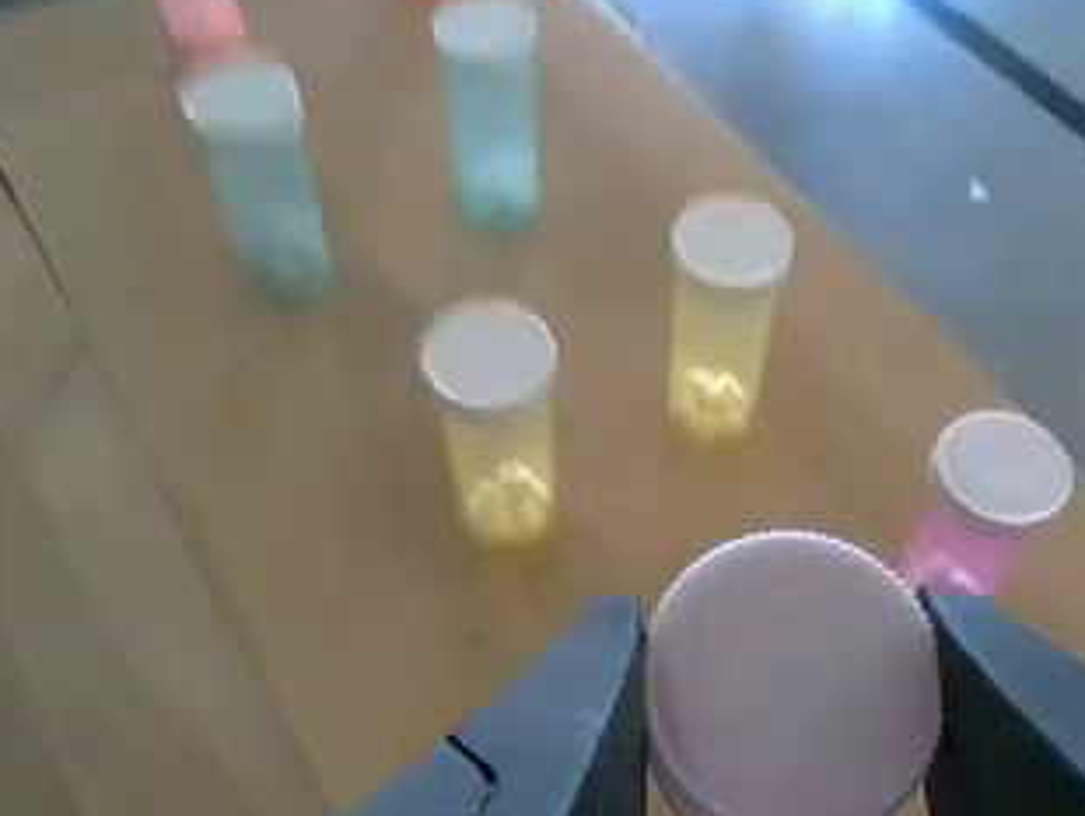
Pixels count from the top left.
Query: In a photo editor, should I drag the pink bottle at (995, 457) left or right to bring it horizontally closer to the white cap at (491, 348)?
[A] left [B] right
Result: [A]
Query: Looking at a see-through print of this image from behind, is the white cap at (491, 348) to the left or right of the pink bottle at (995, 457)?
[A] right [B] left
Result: [A]
